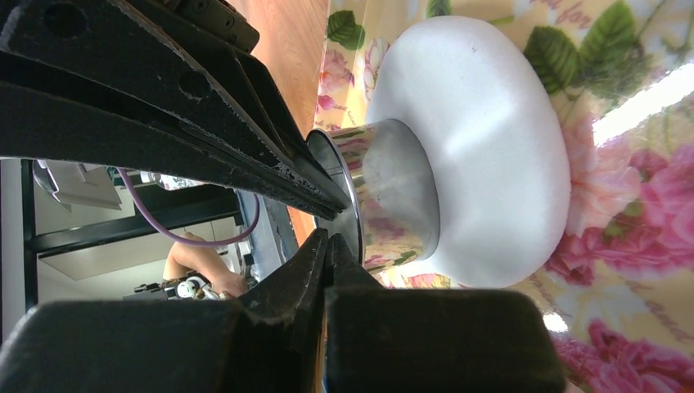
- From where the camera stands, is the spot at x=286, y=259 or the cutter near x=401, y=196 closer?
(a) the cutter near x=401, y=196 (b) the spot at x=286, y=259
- a
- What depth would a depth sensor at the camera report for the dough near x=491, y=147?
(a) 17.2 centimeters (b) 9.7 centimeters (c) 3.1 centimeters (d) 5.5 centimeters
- b
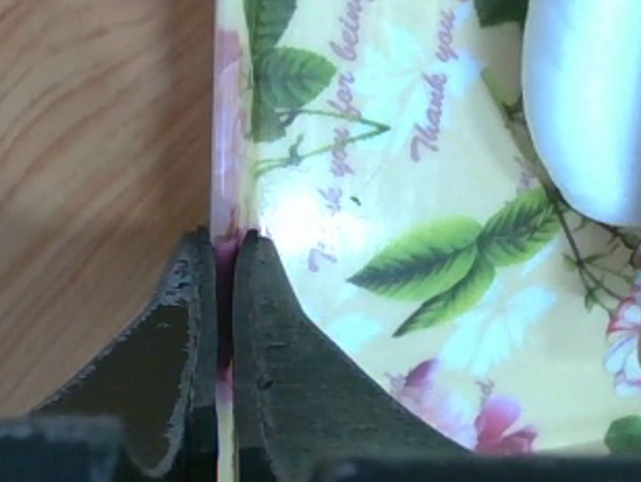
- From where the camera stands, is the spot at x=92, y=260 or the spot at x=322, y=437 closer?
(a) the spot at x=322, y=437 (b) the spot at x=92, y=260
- a
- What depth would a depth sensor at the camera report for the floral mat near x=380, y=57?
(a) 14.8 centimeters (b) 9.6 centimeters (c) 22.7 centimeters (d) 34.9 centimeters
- a
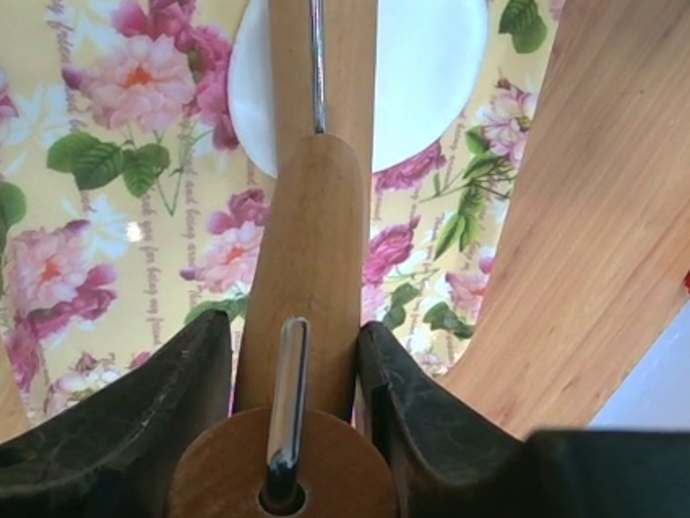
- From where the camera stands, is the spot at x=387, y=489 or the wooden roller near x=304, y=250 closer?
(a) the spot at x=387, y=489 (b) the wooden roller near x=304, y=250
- a
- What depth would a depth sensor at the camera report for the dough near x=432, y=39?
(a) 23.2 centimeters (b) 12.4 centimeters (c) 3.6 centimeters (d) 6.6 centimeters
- a
